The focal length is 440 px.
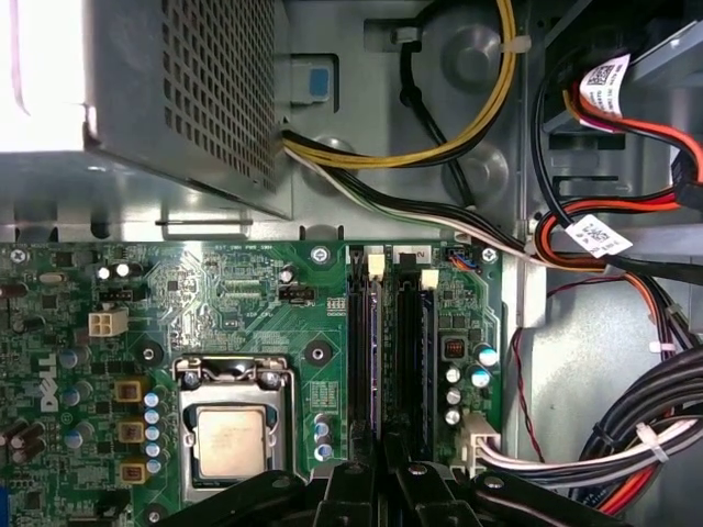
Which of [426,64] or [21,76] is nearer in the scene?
[21,76]

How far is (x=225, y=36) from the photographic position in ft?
0.319

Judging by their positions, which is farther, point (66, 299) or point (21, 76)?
point (66, 299)

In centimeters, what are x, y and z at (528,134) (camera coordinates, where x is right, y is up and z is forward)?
(7.9, 6.0, 19.1)

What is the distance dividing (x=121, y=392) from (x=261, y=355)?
0.062 metres

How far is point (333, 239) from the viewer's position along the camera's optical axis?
197 mm

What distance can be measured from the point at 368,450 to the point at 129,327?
0.407 feet

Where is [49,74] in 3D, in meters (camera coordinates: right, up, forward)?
(-0.032, 0.021, 0.046)

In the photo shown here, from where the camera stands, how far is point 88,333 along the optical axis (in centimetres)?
18.7

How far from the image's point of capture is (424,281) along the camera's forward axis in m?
0.172

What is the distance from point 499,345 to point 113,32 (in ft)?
0.588

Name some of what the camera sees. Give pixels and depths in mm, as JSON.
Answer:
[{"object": "silver processor", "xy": [231, 439], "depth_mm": 187}, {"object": "power supply", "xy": [44, 77], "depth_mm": 46}]

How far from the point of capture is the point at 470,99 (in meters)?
0.194

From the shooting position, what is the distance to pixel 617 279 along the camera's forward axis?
0.650 ft

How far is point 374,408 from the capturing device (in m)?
0.175

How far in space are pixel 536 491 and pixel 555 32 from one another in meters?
0.174

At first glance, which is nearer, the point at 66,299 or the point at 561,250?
the point at 561,250

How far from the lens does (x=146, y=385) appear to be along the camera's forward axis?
189mm
